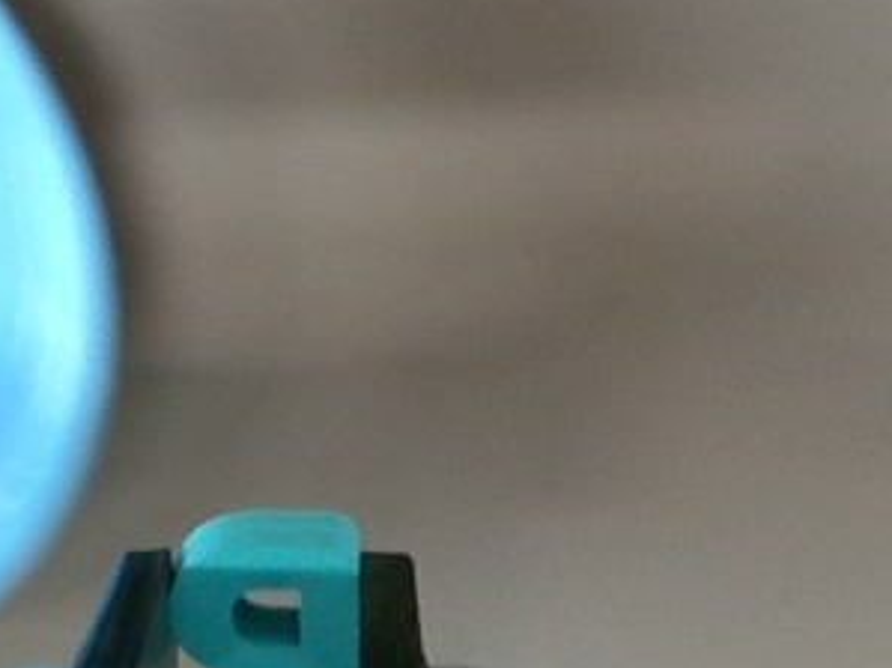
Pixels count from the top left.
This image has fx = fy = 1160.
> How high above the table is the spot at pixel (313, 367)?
about 0.0in
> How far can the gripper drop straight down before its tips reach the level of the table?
about 3.4in
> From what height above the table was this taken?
about 8.7in
